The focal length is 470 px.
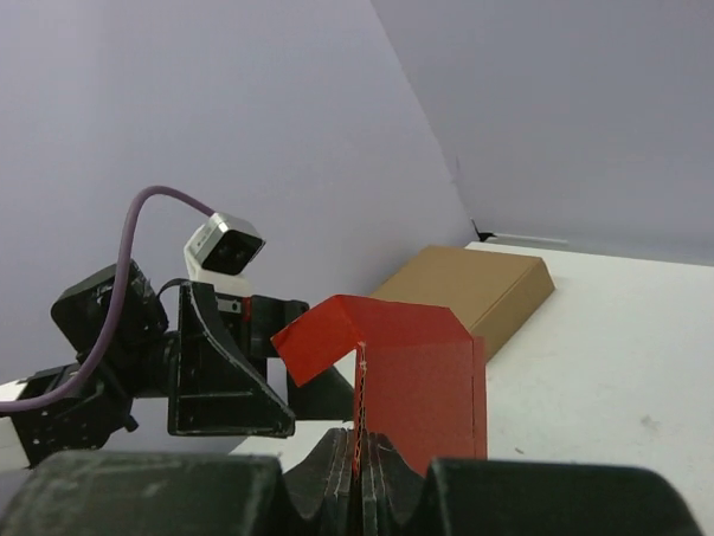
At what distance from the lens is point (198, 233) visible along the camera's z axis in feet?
1.180

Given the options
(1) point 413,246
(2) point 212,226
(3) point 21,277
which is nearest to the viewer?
(2) point 212,226

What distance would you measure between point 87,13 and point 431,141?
600 mm

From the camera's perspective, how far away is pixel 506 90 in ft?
2.370

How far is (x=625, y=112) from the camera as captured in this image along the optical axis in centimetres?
59.9

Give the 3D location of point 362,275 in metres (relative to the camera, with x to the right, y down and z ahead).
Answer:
(0.011, 0.014, 0.882)

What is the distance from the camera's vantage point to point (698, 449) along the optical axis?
1.331 ft

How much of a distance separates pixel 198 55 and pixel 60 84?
190mm

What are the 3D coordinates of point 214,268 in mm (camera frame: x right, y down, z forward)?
(-110, 0, 362)

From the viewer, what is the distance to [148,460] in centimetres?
3.9

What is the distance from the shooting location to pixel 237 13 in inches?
28.04

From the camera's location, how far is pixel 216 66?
2.319 ft

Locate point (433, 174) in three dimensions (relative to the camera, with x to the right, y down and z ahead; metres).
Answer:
(0.155, -0.188, 0.939)

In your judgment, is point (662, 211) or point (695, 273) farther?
point (662, 211)

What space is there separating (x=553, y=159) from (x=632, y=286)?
23.9 cm

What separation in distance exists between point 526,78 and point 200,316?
602mm

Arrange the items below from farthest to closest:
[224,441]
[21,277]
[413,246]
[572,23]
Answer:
[413,246], [224,441], [21,277], [572,23]

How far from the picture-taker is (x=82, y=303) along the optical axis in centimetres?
34.2

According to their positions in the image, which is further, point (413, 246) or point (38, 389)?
point (413, 246)

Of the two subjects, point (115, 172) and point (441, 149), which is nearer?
point (115, 172)

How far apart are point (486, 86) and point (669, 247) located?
36.8cm

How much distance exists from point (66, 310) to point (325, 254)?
520mm

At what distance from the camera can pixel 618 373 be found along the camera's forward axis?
1.683 feet
